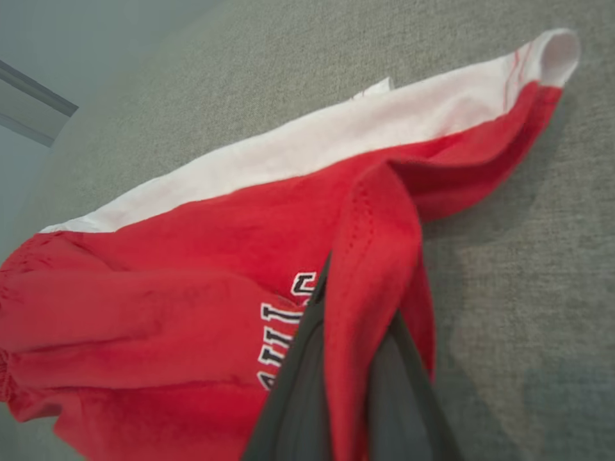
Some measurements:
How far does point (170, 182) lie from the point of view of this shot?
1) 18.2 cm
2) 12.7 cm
1
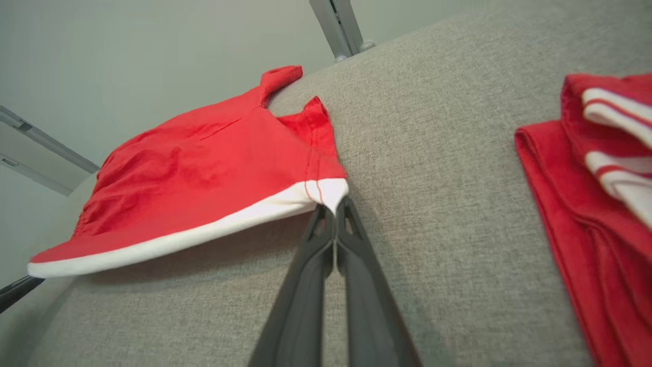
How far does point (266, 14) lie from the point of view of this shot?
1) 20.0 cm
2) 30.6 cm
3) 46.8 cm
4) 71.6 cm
3
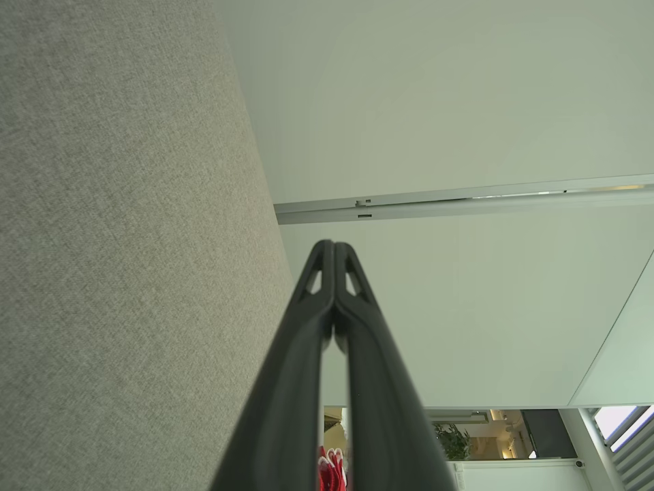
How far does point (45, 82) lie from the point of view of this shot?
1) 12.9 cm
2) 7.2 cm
1
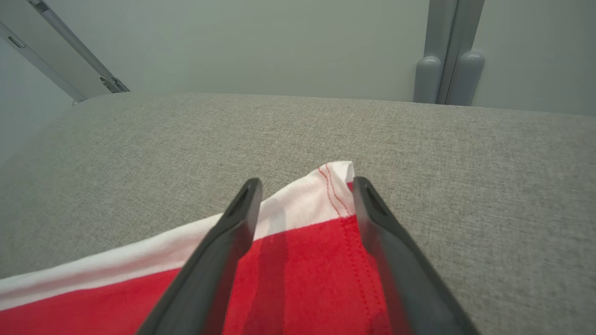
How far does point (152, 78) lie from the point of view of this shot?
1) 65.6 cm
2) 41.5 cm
1
